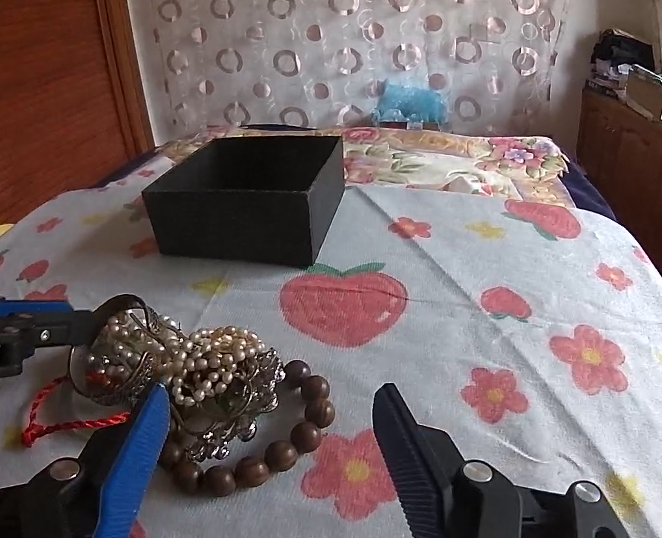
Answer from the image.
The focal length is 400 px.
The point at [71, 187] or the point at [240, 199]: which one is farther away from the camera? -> point at [71, 187]
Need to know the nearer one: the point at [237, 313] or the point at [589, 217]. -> point at [237, 313]
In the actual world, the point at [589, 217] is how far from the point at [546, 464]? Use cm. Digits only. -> 28.6
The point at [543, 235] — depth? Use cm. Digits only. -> 31.0
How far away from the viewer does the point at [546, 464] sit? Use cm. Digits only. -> 14.9
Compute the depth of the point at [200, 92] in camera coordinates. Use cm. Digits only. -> 206.5
